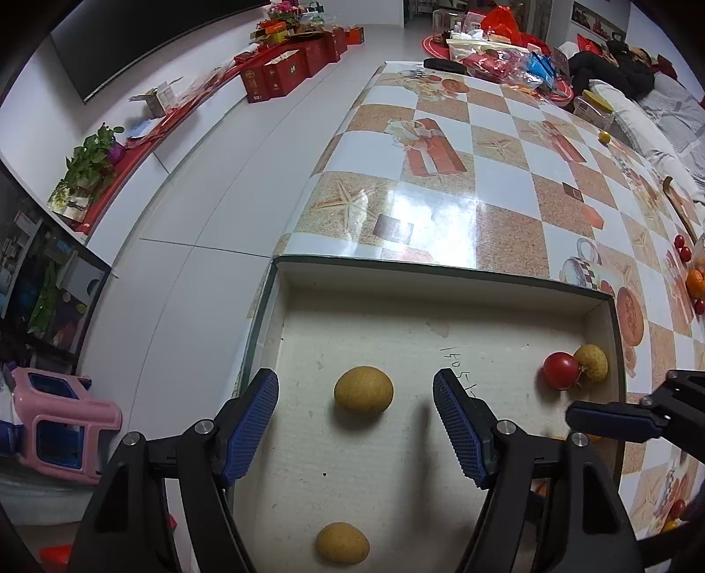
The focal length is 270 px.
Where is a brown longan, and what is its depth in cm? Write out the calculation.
Location: (363, 389)
Opposite edges: (336, 382), (392, 400)
Span in pixels = √((392 − 336)² + (400 − 382)²) = 59 px
Actual span ≈ 2.7 cm
Depth = focal length × actual span ÷ span in pixels = 270 × 2.7 ÷ 59 = 12.4 cm
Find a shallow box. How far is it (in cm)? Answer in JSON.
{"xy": [440, 282], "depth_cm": 13.6}
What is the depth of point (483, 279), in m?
0.13
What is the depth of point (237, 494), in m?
0.10
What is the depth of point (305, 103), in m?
1.31
